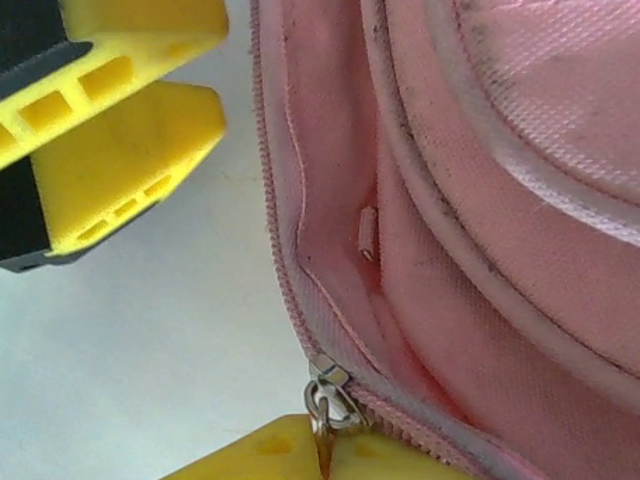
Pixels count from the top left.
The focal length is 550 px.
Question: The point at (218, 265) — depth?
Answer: 20.0 centimetres

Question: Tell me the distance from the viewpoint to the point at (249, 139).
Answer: 19.6 centimetres

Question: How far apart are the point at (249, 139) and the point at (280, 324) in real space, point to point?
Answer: 6.6 centimetres

